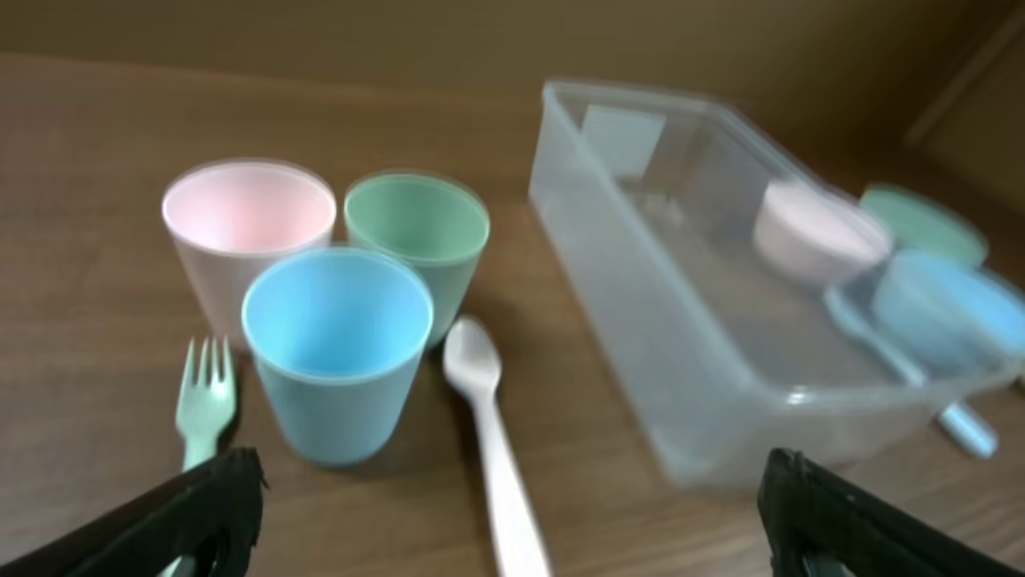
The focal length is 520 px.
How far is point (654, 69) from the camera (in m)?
0.689
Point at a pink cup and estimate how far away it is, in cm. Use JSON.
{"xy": [250, 209], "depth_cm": 28.4}
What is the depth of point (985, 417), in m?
0.394
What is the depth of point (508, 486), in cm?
25.3
